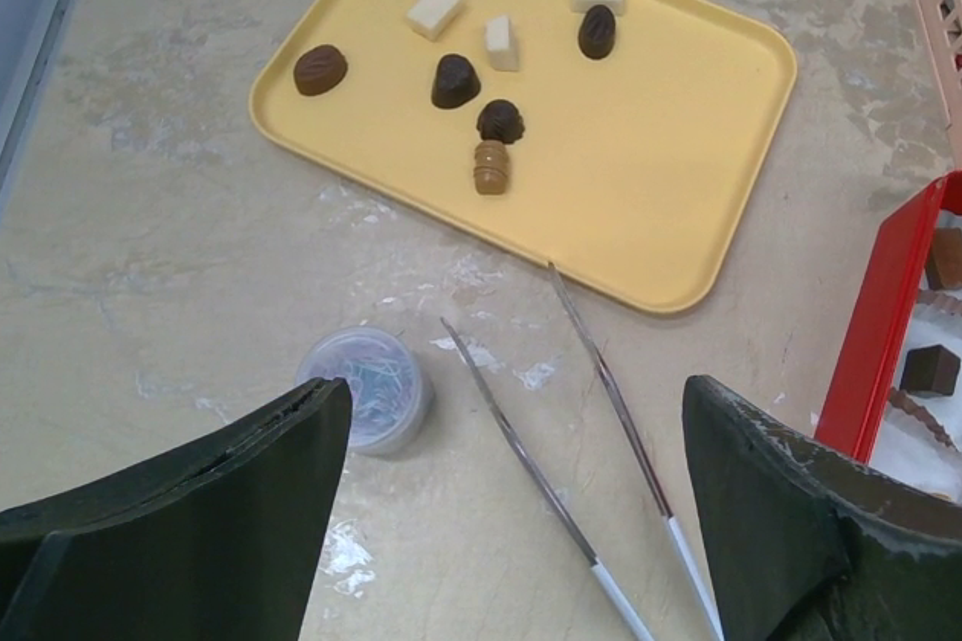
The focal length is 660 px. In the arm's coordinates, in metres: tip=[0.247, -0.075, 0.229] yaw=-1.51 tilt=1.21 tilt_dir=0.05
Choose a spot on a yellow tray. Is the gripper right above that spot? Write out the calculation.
Yellow tray: at (640, 151)
Where the gripper would land: (518, 476)
Gap right in the image ≈ 0.073 m
Gap up in the image ≈ 0.197 m
Image right, in the arm's axes = (cos(yaw), sin(yaw)) = (cos(-1.51), sin(-1.51)) = (0.061, -0.998)
Image up, in the arm's axes = (-sin(yaw), cos(yaw)) = (0.998, 0.061)
Move = gap right × image right + gap up × image up = 0.073 × (0.061, -0.998) + 0.197 × (0.998, 0.061) = (0.201, -0.061) m
New position = tip + move = (0.247, -0.075) + (0.201, -0.061) = (0.448, -0.136) m
Distance to move = √(0.201² + (-0.061)²) = 0.210 m
Lined up (within 0.02 m)? 0.210 ≥ 0.02, so no
